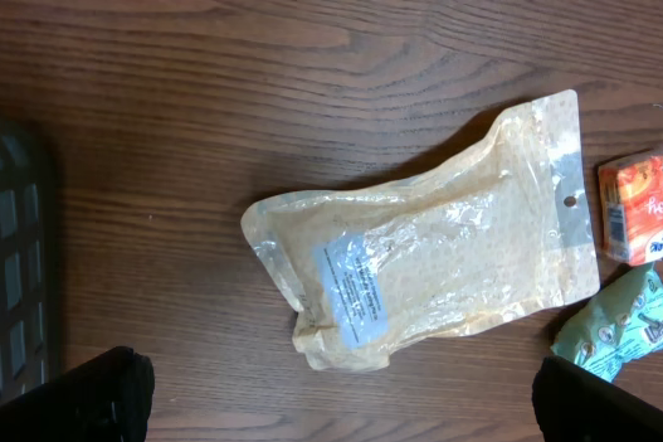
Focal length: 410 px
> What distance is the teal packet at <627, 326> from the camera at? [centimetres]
29.7
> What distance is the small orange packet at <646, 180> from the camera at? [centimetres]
28.0
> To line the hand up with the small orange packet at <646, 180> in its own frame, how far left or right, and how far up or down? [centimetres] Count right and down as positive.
[+21.3, +2.2]
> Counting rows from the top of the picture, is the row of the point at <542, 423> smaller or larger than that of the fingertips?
Larger
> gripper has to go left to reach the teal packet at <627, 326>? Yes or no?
No
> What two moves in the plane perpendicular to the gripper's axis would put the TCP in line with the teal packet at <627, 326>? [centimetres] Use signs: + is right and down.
[+21.3, +12.4]
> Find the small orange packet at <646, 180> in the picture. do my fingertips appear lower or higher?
Lower
